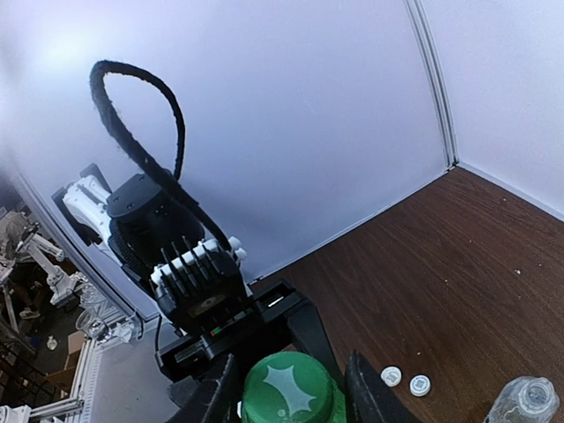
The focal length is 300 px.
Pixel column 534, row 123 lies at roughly 44.4 centimeters from the camera.
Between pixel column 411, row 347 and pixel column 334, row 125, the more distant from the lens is pixel column 334, row 125.
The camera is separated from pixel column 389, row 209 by 72.5 centimeters.
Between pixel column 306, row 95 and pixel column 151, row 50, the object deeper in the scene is pixel column 306, row 95.
